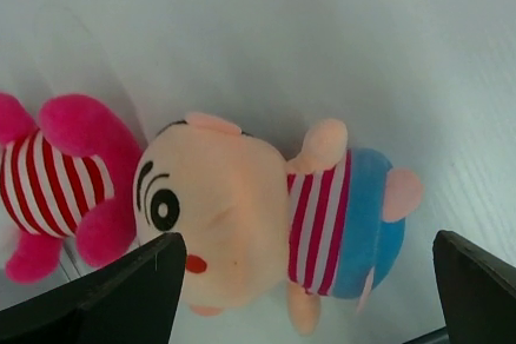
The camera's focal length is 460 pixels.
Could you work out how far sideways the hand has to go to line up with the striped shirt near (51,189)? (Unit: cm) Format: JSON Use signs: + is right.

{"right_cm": -16.6}

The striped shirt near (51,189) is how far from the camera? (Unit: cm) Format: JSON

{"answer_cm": 29.6}

